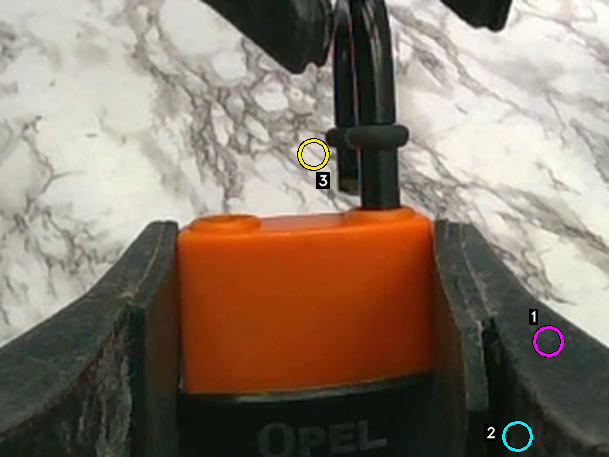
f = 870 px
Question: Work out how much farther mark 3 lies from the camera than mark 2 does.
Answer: 45.0 centimetres, approximately.

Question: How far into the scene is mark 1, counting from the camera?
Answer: It's about 9.2 centimetres away.

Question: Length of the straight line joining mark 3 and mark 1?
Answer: Approximately 44.7 centimetres.

